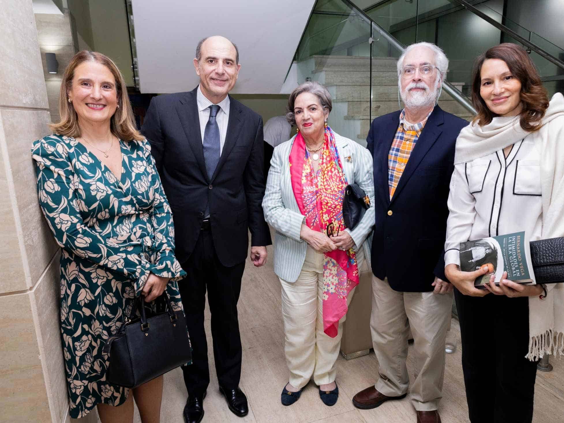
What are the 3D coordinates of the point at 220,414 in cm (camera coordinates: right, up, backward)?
(-32, -108, -211)

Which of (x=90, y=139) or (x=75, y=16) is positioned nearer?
(x=90, y=139)

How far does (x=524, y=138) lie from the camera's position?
1.33m

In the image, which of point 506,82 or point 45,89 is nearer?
point 506,82

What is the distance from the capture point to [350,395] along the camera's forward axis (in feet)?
7.24

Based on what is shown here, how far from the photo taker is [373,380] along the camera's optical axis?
2.33 m

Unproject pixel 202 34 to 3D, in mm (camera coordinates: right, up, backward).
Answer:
(-795, 1786, -4027)

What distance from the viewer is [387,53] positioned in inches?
127

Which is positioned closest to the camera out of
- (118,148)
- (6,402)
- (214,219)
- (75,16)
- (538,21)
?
(6,402)

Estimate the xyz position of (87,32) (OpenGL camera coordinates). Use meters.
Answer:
(-2.68, 2.48, -5.56)

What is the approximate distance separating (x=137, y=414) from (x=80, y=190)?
1389 millimetres

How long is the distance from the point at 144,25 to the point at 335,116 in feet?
6.58

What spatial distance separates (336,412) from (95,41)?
6015mm

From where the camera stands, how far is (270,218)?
201 centimetres

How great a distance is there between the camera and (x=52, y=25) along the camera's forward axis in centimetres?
412

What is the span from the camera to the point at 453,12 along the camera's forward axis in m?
4.78

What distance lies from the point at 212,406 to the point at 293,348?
1.79 ft

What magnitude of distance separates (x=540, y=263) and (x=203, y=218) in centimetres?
135

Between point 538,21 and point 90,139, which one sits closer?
point 90,139

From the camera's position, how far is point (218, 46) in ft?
5.99

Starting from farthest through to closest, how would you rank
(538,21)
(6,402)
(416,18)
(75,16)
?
(538,21), (75,16), (416,18), (6,402)

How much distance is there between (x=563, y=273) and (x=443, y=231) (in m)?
0.64

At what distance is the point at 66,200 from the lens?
1361 millimetres
